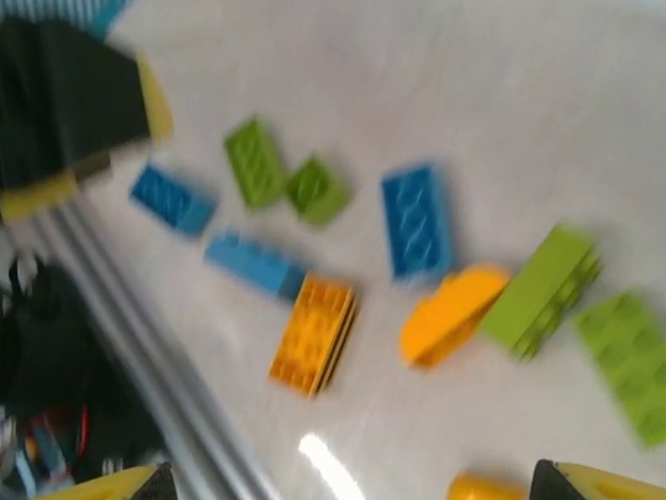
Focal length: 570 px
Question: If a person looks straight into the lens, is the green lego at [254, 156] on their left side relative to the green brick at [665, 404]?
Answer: No

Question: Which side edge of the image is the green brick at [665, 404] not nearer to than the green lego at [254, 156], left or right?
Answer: Left

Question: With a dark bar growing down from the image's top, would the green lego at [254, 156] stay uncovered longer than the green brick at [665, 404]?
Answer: No

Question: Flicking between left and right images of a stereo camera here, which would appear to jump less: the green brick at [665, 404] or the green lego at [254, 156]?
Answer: The green lego

